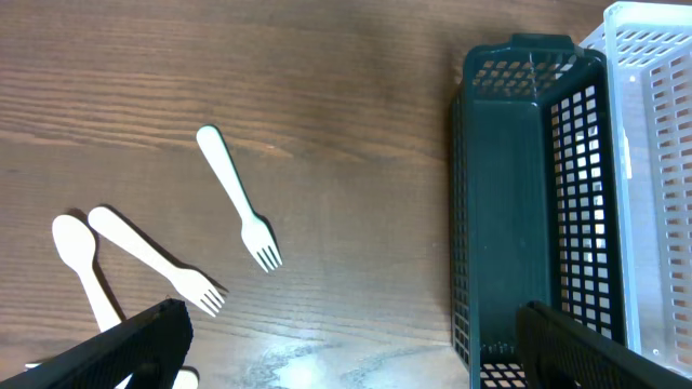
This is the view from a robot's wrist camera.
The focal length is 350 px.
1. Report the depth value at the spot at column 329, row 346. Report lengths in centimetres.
34.3 cm
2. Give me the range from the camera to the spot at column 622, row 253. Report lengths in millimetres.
268 mm
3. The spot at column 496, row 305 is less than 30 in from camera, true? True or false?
True
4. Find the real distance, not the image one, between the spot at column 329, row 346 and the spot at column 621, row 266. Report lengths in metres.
0.258 m
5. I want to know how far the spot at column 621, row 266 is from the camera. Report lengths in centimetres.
26.8 cm
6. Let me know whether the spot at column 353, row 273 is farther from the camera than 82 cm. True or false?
False
